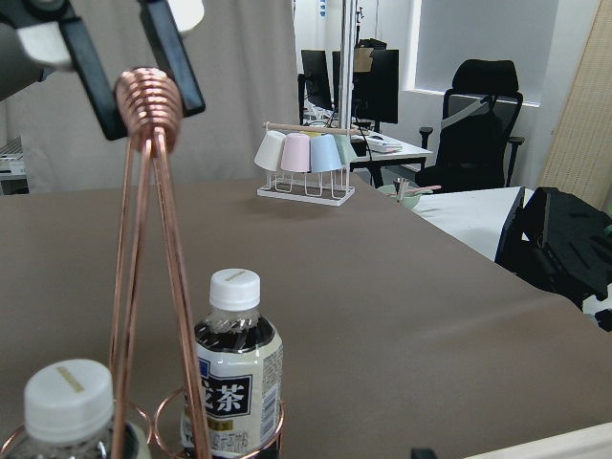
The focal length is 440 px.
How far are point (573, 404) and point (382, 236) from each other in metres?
0.478

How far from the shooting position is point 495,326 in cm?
59.8

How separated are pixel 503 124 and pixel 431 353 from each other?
9.312 feet

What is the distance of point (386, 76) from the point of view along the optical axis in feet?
6.568

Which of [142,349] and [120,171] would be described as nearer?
[142,349]

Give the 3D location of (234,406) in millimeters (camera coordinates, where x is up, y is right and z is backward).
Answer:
(-109, -44, -270)

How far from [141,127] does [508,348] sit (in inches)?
20.81

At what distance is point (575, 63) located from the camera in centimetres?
263.7

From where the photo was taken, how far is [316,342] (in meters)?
0.563

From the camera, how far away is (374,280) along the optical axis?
719 mm

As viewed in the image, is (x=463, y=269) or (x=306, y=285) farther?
(x=463, y=269)

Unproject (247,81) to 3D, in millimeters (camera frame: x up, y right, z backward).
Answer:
(586, -240, -1769)

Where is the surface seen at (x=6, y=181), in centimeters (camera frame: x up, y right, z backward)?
(17.8, -114.5, -167.6)

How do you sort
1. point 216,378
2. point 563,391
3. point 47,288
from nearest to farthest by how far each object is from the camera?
point 216,378
point 563,391
point 47,288

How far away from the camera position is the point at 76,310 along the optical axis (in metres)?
0.632

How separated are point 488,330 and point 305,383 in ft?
0.865

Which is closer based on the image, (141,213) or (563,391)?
(141,213)

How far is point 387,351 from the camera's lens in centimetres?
54.7

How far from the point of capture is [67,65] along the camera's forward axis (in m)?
0.214

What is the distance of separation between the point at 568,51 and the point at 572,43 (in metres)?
0.047

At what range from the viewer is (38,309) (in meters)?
0.631

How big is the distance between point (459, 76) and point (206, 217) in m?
2.614

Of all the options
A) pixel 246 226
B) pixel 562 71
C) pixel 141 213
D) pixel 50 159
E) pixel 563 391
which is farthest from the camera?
pixel 562 71
